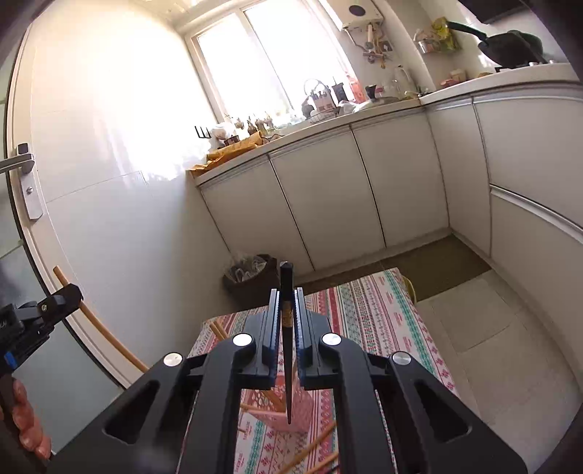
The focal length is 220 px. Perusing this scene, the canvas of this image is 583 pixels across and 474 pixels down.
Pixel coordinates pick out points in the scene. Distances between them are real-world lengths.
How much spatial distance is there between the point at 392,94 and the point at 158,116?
1.368 meters

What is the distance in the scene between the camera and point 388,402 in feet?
0.185

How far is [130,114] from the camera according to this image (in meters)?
0.660

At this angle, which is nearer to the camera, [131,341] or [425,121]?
[131,341]

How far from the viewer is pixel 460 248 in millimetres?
915

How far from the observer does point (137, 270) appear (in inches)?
23.32

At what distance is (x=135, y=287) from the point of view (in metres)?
0.563

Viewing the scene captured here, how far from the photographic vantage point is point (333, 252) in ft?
3.737

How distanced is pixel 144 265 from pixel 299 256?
75.9 centimetres

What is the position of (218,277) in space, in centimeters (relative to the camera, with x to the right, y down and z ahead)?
(-32.8, 17.0, 102.3)

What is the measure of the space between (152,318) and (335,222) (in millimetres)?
883

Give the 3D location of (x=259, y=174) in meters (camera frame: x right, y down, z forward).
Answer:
(-0.127, -0.316, 1.015)

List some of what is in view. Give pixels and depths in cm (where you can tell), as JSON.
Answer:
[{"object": "pink holder", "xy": [302, 411], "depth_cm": 27.2}, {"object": "black chopstick", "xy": [287, 281], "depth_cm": 12.0}, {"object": "door handle", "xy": [20, 166]}]

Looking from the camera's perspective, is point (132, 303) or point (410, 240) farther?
point (410, 240)

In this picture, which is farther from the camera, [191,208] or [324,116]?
[324,116]

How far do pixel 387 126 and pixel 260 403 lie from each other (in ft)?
3.561

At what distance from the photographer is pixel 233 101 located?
1.479 meters

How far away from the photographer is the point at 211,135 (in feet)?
4.545
